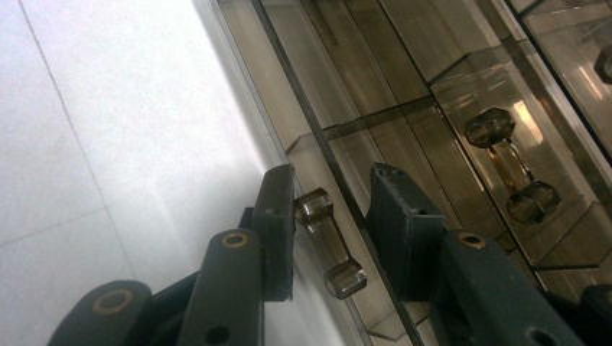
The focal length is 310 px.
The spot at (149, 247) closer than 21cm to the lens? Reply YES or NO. YES
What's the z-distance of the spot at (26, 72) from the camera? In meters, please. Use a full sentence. The spot at (26, 72) sits 0.10m from the camera.
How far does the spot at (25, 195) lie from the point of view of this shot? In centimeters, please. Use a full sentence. The camera is separated from the spot at (25, 195) by 9cm.
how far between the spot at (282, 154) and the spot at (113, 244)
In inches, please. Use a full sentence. The spot at (282, 154) and the spot at (113, 244) are 2in apart.
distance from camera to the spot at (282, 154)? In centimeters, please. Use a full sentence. The camera is separated from the spot at (282, 154) by 11cm.
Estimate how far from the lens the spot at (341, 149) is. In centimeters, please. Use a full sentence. Along the camera's viewing axis, the spot at (341, 149) is 13cm out.
